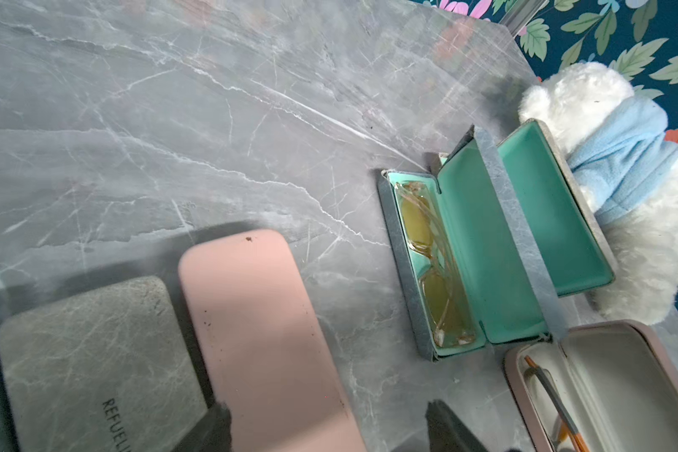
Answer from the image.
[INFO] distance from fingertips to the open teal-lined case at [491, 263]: 19.6 cm
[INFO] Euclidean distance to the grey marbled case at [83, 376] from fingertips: 11.8 cm
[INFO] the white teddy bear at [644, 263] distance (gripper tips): 41.6 cm
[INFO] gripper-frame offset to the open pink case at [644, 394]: Right by 24.8 cm, down by 11.1 cm, forward by 9.3 cm
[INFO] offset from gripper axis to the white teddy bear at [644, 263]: Right by 34.8 cm, down by 6.7 cm
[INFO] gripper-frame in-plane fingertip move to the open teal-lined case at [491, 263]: Right by 12.9 cm, down by 2.7 cm
